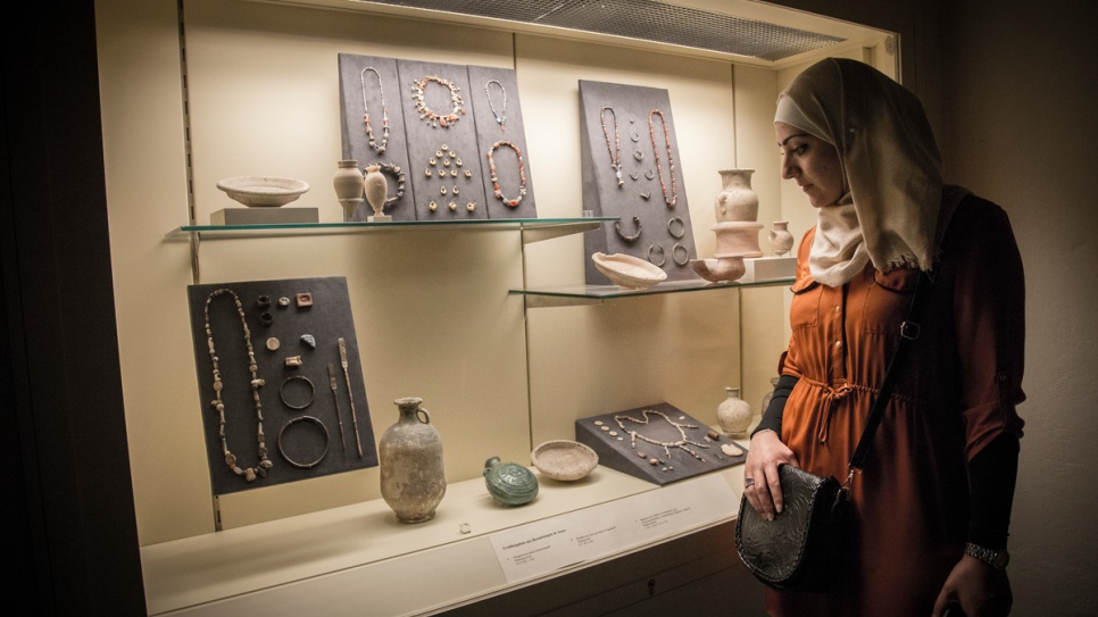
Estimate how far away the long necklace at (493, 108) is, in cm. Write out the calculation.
Endpoints: (489, 79), (504, 129)
Actual size ≈ 18.3 cm
Apparent size = sqrt((504 - 489)^2 + (129 - 79)^2) = 52 px
Focal length ≈ 740 px
Depth = focal length * actual size / apparent size = 740 * 18.3 / 52 = 260.4 cm
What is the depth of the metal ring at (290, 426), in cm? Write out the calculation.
Endpoints: (302, 415), (302, 469)
Actual size ≈ 15.3 cm
Apparent size = 469 - 415 = 54 px
Depth = focal length * actual size / apparent size = 740 * 15.3 / 54 = 209.7 cm
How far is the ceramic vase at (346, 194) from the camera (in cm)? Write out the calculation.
Endpoints: (348, 159), (348, 221)
Actual size ≈ 17.9 cm
Apparent size = 221 - 159 = 62 px
Depth = focal length * actual size / apparent size = 740 * 17.9 / 62 = 213.6 cm
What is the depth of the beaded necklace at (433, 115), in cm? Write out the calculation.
Endpoints: (435, 74), (435, 127)
Actual size ≈ 17.7 cm
Apparent size = 127 - 74 = 53 px
Depth = focal length * actual size / apparent size = 740 * 17.7 / 53 = 247.1 cm
